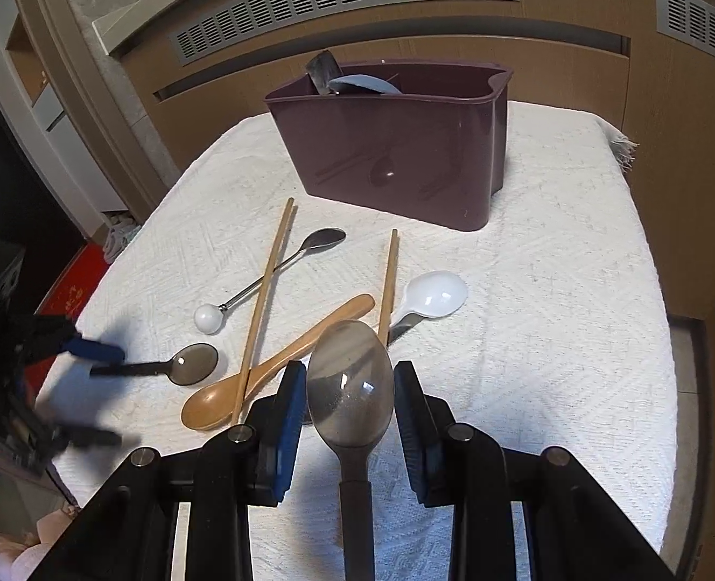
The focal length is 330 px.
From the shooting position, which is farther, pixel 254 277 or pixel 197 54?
pixel 197 54

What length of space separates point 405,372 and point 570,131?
36.8 centimetres

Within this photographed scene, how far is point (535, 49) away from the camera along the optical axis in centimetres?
29.4

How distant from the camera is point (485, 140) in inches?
6.89

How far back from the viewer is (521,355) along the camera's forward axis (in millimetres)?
169

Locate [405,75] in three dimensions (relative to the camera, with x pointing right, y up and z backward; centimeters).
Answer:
(4.0, 17.4, -22.6)

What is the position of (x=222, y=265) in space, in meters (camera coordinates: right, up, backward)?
(-0.120, 0.022, -0.277)

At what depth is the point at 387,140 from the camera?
20.6 centimetres

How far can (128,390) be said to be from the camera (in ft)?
0.701

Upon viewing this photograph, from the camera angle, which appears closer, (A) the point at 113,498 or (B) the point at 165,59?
(A) the point at 113,498

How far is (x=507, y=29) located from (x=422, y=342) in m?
0.408

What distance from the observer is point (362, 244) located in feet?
0.826

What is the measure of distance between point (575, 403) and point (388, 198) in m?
0.196

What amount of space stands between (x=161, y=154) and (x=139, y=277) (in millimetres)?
564

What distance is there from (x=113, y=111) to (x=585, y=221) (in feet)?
2.829

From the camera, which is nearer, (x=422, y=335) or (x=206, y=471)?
(x=206, y=471)

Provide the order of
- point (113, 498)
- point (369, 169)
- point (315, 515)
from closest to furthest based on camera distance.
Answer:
point (113, 498)
point (315, 515)
point (369, 169)

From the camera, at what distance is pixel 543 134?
0.299m

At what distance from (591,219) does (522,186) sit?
69mm

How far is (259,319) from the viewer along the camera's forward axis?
0.225 m

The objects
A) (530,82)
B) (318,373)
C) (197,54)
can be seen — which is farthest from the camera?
(197,54)

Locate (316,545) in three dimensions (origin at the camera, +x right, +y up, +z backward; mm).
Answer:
(-20, -128, -129)

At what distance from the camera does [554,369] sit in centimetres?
15.8
